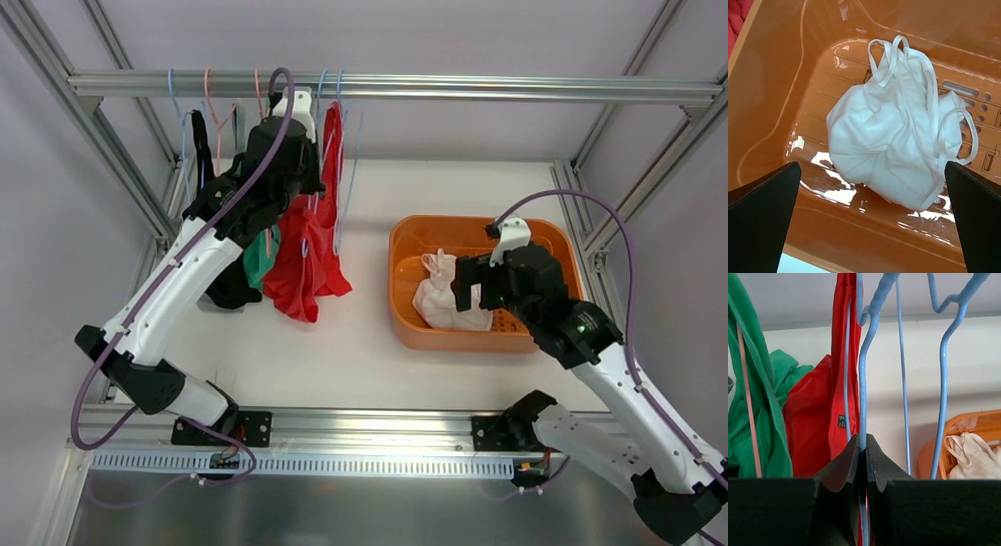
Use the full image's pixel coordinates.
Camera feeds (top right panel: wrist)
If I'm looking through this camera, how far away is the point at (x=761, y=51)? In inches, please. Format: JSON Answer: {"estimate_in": 9.9}
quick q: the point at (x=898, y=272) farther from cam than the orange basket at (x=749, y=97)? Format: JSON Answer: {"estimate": false}
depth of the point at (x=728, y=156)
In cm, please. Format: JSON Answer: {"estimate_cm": 24.4}
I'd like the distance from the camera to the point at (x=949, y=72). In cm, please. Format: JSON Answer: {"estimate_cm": 36.1}
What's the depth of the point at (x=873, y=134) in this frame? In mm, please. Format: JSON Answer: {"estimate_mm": 315}
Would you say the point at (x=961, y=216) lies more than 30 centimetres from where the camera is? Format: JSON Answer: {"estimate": false}
